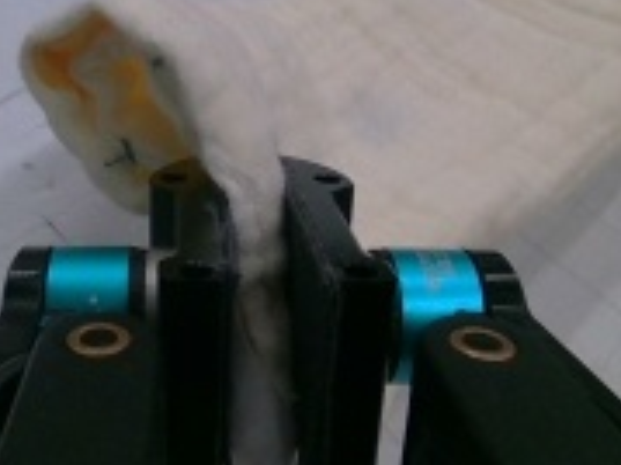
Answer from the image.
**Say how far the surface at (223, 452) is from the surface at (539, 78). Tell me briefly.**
approx 13 cm

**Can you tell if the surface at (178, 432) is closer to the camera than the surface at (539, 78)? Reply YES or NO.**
YES.

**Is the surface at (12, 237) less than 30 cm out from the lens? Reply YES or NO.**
YES.

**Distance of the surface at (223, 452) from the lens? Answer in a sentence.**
The surface at (223, 452) sits about 9 cm away.

